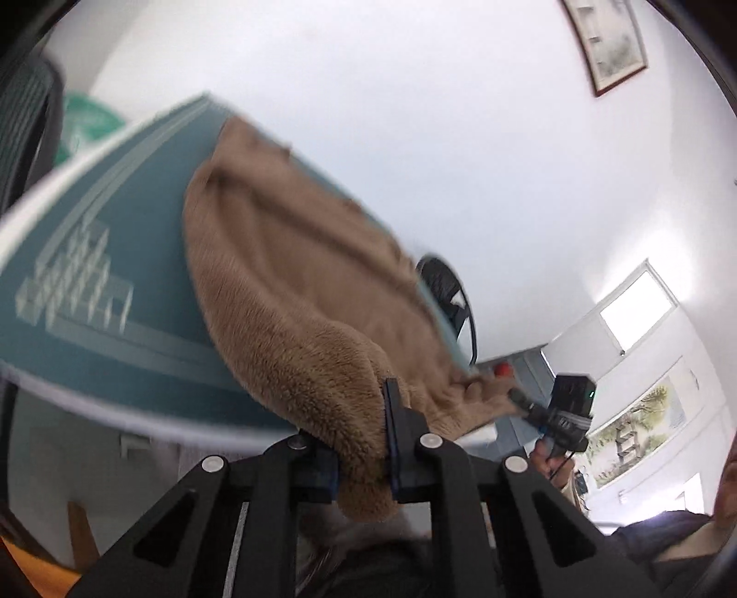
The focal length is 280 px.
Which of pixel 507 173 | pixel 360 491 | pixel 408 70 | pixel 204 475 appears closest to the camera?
pixel 204 475

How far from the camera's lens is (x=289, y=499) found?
0.181 feet

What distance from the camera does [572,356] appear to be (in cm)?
248.3

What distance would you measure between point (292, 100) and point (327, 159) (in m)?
0.214

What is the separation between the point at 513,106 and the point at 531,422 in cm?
97.3

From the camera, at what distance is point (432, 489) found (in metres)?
0.065

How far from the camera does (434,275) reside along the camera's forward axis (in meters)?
1.183

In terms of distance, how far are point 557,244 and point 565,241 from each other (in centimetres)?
7.9

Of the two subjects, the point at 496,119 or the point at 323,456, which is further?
the point at 496,119

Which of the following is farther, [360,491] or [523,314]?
[523,314]

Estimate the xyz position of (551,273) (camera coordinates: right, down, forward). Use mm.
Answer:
(1175, -240, 1510)

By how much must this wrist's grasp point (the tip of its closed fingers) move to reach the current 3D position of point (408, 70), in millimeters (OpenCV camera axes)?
(121, -705, 444)

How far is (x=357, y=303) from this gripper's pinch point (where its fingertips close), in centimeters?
18.8

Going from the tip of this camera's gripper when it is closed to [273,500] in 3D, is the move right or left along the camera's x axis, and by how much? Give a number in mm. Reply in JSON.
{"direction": "left", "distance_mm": 21}

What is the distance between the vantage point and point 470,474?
0.062 meters

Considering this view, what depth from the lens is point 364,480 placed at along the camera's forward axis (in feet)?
0.257

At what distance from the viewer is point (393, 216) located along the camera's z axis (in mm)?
965

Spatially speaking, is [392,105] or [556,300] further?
[556,300]

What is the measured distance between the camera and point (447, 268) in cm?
117.2

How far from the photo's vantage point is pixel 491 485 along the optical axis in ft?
0.207

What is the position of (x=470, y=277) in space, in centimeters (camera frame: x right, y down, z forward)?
(52.3, -16.8, 133.7)

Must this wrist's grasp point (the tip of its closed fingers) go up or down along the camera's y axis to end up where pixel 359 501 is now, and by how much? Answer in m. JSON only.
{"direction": "down", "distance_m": 0.028}

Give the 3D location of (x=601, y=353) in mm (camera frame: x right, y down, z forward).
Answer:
(2547, 457, 2249)

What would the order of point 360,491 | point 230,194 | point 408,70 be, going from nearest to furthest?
point 360,491, point 230,194, point 408,70

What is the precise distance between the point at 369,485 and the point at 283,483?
0.103 ft

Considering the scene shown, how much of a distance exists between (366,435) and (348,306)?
0.218m

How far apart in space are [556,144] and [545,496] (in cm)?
127.8
